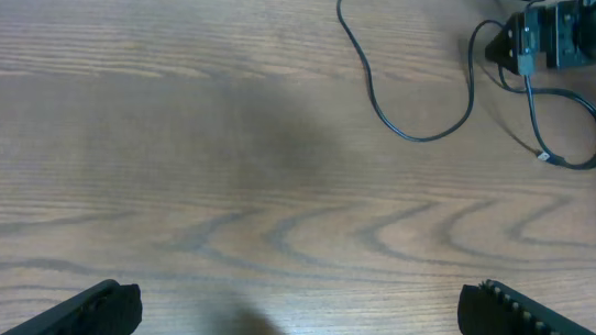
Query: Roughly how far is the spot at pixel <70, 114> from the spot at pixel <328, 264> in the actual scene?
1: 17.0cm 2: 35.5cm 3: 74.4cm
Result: 2
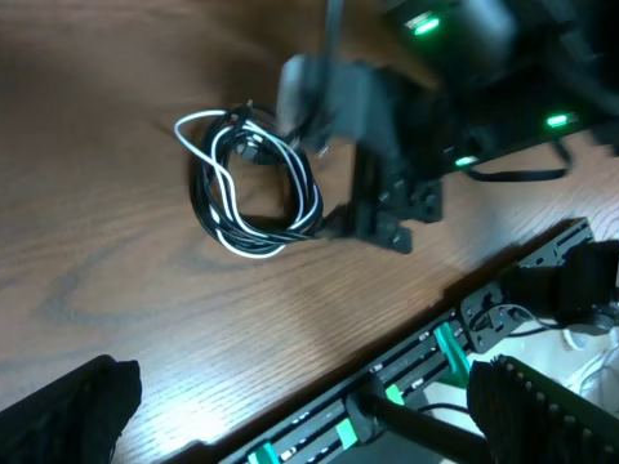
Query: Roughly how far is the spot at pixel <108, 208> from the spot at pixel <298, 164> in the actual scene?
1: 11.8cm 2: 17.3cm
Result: 2
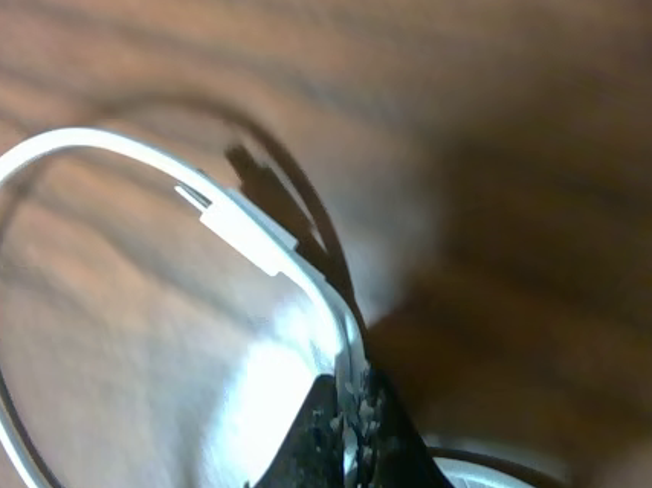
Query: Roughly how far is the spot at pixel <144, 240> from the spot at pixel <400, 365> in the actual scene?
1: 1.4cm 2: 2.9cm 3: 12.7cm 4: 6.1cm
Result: 4
